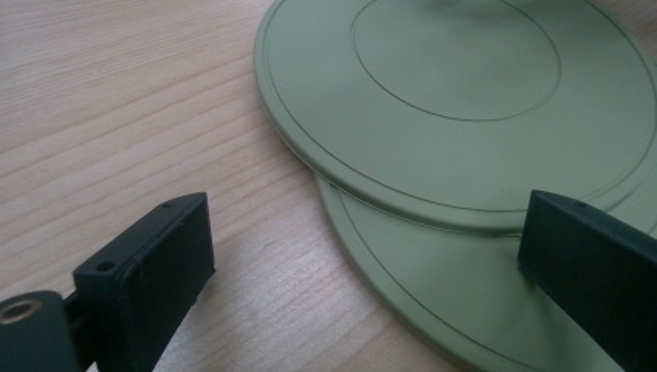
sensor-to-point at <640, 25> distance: 17.6 cm
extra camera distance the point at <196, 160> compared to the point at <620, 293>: 6.3 cm
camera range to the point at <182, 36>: 15.6 cm
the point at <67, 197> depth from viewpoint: 11.4 cm
